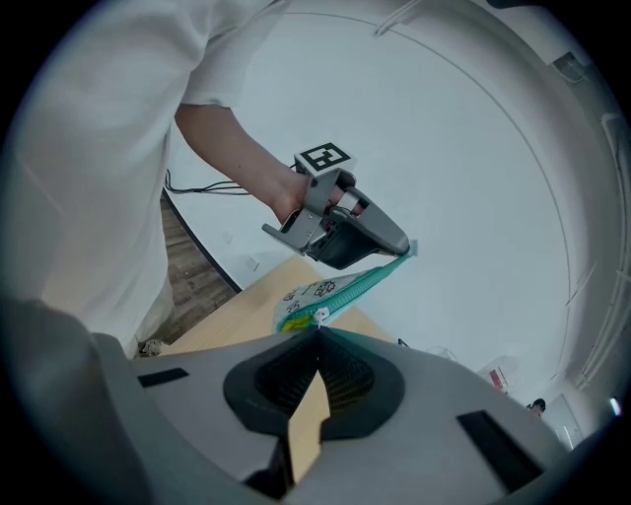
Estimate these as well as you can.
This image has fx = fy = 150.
Looking at this photo, what's the depth of the point at (226, 269)? In meters, please.
Answer:
1.105 m.
Estimate how far from the lens the point at (421, 218) is. In meters, please.
Answer:
0.603 m.
What is the depth value of the point at (199, 253)? In meters, please.
Answer:
1.146 m.
Please compare the point at (405, 310) and the point at (241, 213) and say which is nearer to the camera.
Answer:
The point at (405, 310).
Determine whether the point at (387, 288) is located at a distance greater than 1 m from the camera.
Answer:
No.
Depth of the point at (398, 306) from the viewer? In meters, please.
Answer:
0.755 m.
Work out how far the point at (199, 253) is from the point at (226, 269). In meters, please.
Answer:
0.352 m.
